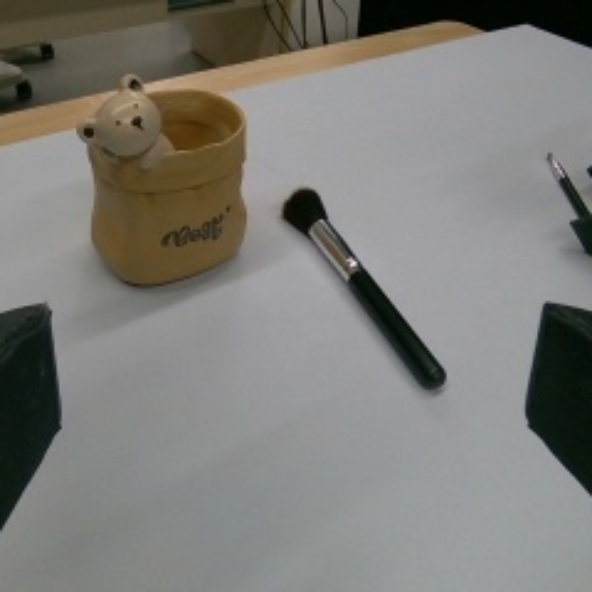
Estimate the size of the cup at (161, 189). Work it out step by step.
True size ≈ 10.1 cm
Opposite edges: (161, 92), (161, 284)
Apparent size = 284 - 92 = 192 px
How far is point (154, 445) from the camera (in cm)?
22.1
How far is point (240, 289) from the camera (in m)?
0.288
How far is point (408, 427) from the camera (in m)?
0.230
